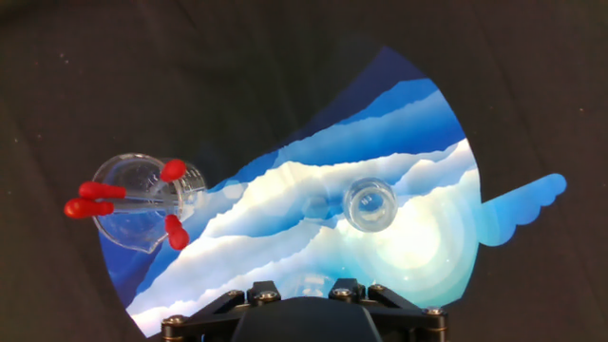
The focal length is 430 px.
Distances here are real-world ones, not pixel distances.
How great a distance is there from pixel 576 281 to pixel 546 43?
0.222 m

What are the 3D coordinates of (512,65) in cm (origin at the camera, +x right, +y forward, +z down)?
(18.7, 39.4, -10.2)

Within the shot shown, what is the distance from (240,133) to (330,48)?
11.5 cm

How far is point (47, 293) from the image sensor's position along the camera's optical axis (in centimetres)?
42.5

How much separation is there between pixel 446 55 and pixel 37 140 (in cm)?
39.8

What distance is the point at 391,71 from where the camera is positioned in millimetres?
400

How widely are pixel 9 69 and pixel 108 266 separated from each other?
21.3cm

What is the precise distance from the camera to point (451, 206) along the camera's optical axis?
1.324ft

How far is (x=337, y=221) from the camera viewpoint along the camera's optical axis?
1.342 feet

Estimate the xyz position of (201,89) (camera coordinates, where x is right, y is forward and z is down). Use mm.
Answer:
(-101, 408, -83)

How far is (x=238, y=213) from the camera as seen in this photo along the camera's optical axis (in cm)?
41.3

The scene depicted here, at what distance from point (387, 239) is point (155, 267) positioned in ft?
0.742

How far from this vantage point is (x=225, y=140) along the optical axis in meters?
0.410

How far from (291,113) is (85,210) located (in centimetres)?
19.2

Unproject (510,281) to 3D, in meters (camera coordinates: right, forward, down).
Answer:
(0.191, 0.405, 0.098)

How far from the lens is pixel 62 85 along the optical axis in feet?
1.355

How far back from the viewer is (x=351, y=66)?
40.1 centimetres

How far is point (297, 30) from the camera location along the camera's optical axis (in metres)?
0.401
